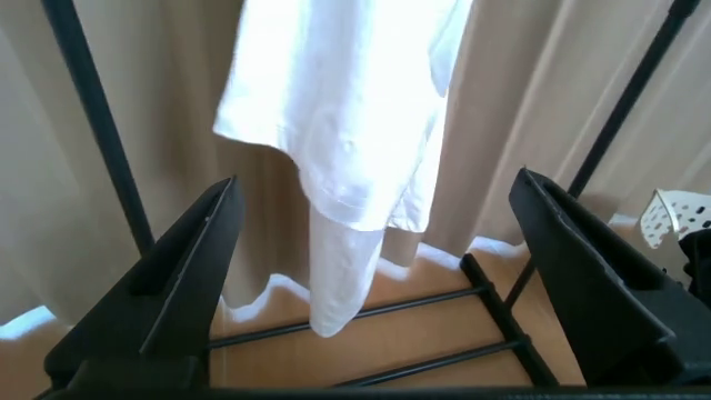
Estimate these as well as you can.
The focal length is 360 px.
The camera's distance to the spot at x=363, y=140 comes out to 193 millimeters.
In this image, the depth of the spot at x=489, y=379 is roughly 832 millimeters.
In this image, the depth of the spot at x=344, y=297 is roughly 456 millimeters.
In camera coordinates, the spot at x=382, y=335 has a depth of 896 millimeters.
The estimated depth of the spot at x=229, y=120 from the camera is 225 millimeters.
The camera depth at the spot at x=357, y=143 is 194 millimeters.
